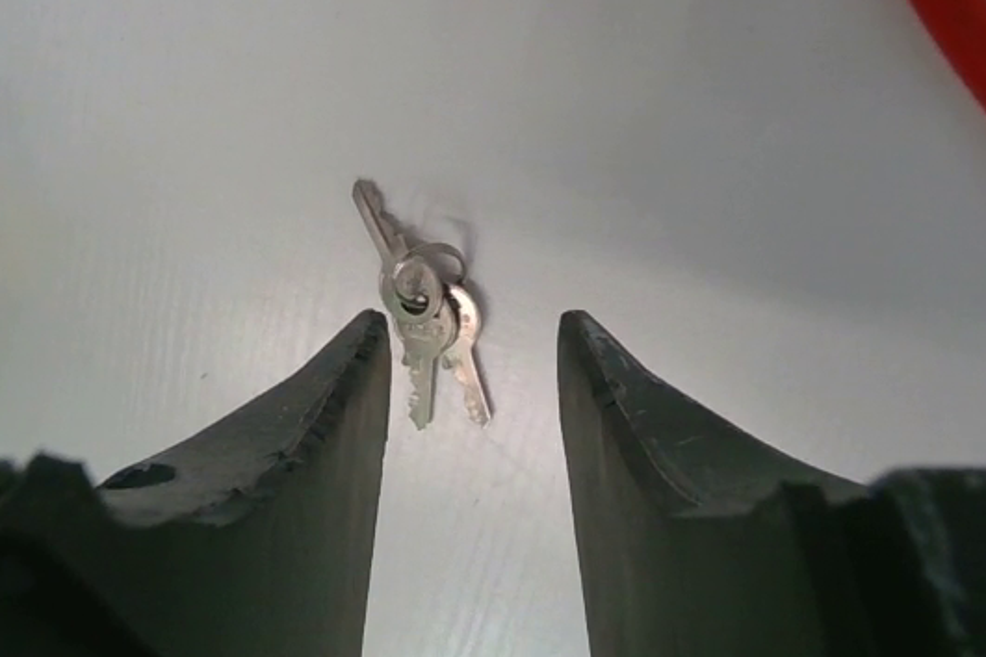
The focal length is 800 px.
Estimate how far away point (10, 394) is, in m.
0.256
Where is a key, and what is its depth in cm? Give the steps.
Position in the image: (459, 362)
Endpoints: (454, 284), (469, 415)
Apparent span = √((469 - 454)² + (415 - 284)²) = 132 px
Physical span ≈ 3.6 cm
Depth = focal length × physical span / apparent span = 800 × 3.6 / 132 = 21.8 cm
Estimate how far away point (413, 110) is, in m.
0.205
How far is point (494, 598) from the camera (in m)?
0.221
